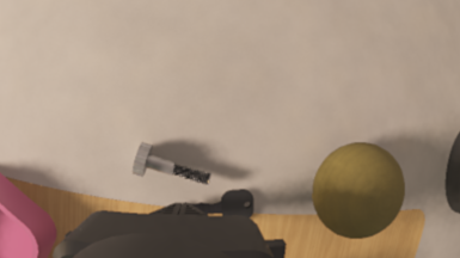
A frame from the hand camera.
Q1. From the end effector's own viewpoint, up or down to point at the ball?
A1. up

Q2. How deep is the key relative to the fingertips, in the gripper's pointing direction?
A2. 0.3 inches

Q3. How much left-right adjustment before the fingers are lined up with the ball?
A3. 3.4 inches right

Q4. Tell me how much farther the gripper must advance to line up with point (446, 72).
A4. 0.8 inches

Q5. Robot, how far are your fingertips from the bolt?
A5. 1.1 inches

Q6. How much space is there between your fingertips and point (165, 80)?
A6. 3.0 inches

Q7. For alignment with the key, how should the TCP move across and up or down in its own frame?
A7. 1.1 inches right / 0.0 inches up

